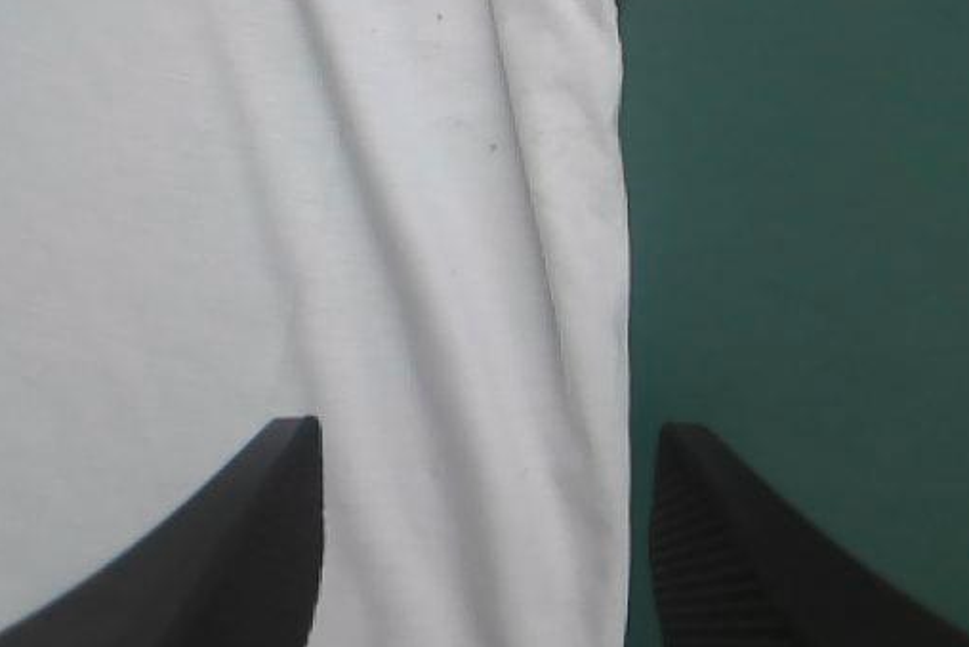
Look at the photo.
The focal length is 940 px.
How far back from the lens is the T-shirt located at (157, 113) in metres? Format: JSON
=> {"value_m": 0.357}
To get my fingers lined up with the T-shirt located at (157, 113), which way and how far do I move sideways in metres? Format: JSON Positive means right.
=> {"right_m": -0.122}
